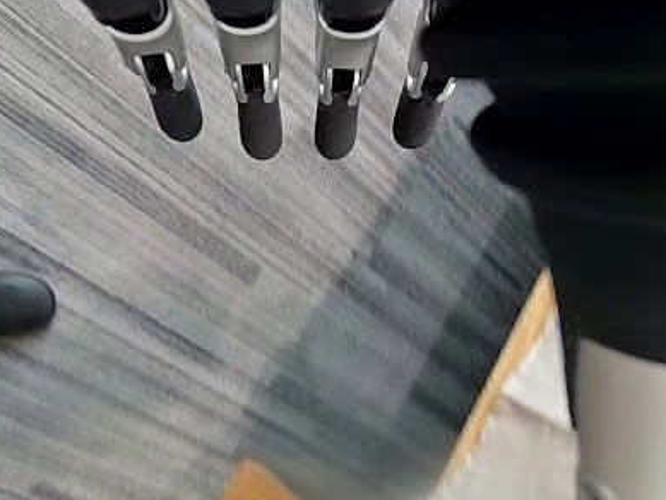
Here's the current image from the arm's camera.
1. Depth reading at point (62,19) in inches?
20.8 inches
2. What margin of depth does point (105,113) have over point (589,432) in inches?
19.0 inches
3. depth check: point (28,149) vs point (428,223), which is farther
Point (428,223)
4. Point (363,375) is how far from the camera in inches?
29.9 inches
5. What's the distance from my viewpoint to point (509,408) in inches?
18.1 inches
